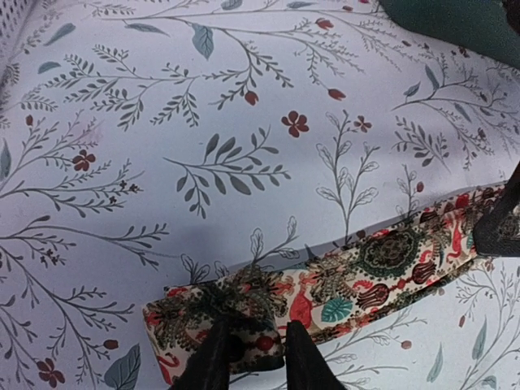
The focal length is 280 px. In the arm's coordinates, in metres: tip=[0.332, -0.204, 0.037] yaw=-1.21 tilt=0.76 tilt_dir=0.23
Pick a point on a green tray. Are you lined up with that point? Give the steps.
Green tray: pixel (474, 24)
Going straight down, the gripper lands at: (258, 330)
Error right in the image ≈ 0.210 m
Error up in the image ≈ 0.230 m
Image right, in the arm's axes = (cos(yaw), sin(yaw)) = (cos(-1.21), sin(-1.21)) = (0.353, -0.936)
Image up, in the arm's axes = (-sin(yaw), cos(yaw)) = (0.936, 0.353)
Move = error right * image right + error up * image up = 0.210 * (0.353, -0.936) + 0.230 * (0.936, 0.353) = (0.289, -0.115) m
Target = tip + move = (0.332, -0.204) + (0.289, -0.115) = (0.621, -0.319) m
Length of the move = sqrt(0.289^2 + (-0.115)^2) = 0.311 m
Lined up (within 0.02 m)? 0.311 >= 0.02, so no
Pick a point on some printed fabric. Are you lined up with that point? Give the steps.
Printed fabric: pixel (345, 288)
Going straight down, the gripper lands at: (258, 330)
Error right in the image ≈ 0.046 m
Error up in the image ≈ 0.014 m
Image right, in the arm's axes = (cos(yaw), sin(yaw)) = (cos(-1.21), sin(-1.21)) = (0.353, -0.936)
Image up, in the arm's axes = (-sin(yaw), cos(yaw)) = (0.936, 0.353)
Move = error right * image right + error up * image up = 0.046 * (0.353, -0.936) + 0.014 * (0.936, 0.353) = (0.029, -0.038) m
Target = tip + move = (0.332, -0.204) + (0.029, -0.038) = (0.361, -0.242) m
Length of the move = sqrt(0.029^2 + (-0.038)^2) = 0.048 m
Lined up (within 0.02 m)? 0.048 >= 0.02, so no
